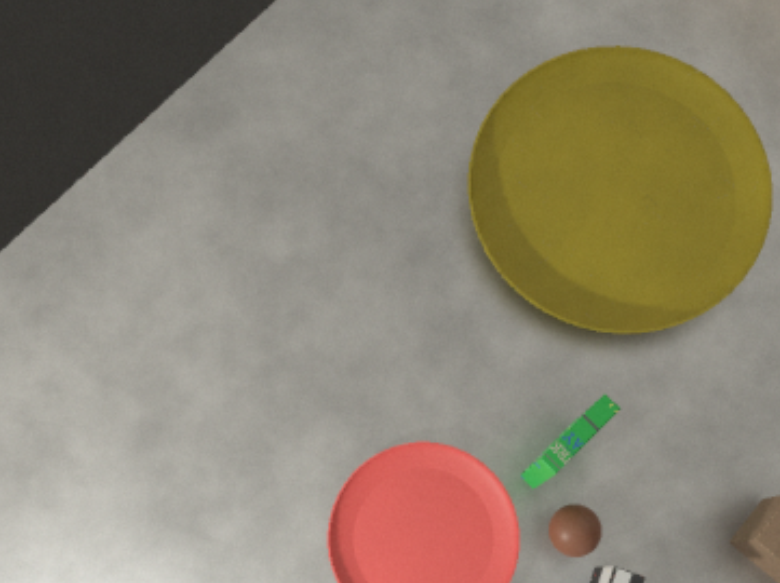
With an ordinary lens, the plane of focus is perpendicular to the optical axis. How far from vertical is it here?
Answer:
74°
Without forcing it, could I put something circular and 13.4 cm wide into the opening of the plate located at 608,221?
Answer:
yep
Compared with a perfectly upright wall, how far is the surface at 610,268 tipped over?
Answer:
90°
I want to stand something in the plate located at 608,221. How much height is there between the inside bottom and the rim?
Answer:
1.6 cm
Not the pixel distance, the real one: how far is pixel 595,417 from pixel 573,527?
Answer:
9.9 cm
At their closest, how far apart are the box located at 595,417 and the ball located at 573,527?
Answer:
2.2 cm
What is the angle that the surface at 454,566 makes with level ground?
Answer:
0°
